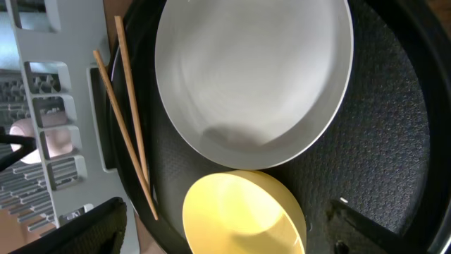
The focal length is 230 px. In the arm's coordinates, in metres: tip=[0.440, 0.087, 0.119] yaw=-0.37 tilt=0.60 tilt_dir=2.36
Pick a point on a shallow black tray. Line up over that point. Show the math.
Shallow black tray: pixel (376, 163)
Spot straight below the gripper: (293, 150)
Gap right in the picture: about 0.057 m
Gap up in the picture: about -0.005 m
Picture right, in the arm's axes = (cos(yaw), sin(yaw)) = (cos(-0.37), sin(-0.37)) = (0.932, -0.362)
Picture up, in the arm's axes = (-sin(yaw), cos(yaw)) = (0.362, 0.932)
Move = gap right * picture right + gap up * picture up = 0.057 * (0.932, -0.362) + (-0.005) * (0.362, 0.932) = (0.051, -0.025) m
New position = tip + move = (0.440, 0.087) + (0.051, -0.025) = (0.491, 0.062) m
Distance to move = sqrt(0.051^2 + (-0.025)^2) = 0.057 m
Lined up already (within 0.02 m)? 0.057 >= 0.02, so no
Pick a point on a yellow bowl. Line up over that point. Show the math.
Yellow bowl: pixel (243, 215)
Spot straight below the gripper: (293, 150)
Gap right in the picture: about -0.052 m
Gap up in the picture: about -0.085 m
Picture right, in the arm's axes = (cos(yaw), sin(yaw)) = (cos(-0.37), sin(-0.37)) = (0.932, -0.362)
Picture up, in the arm's axes = (-sin(yaw), cos(yaw)) = (0.362, 0.932)
Move = gap right * picture right + gap up * picture up = -0.052 * (0.932, -0.362) + (-0.085) * (0.362, 0.932) = (-0.079, -0.060) m
New position = tip + move = (0.440, 0.087) + (-0.079, -0.060) = (0.361, 0.027) m
Distance to move = sqrt((-0.079)^2 + (-0.060)^2) = 0.099 m
Lined up already (within 0.02 m)? 0.099 >= 0.02, so no
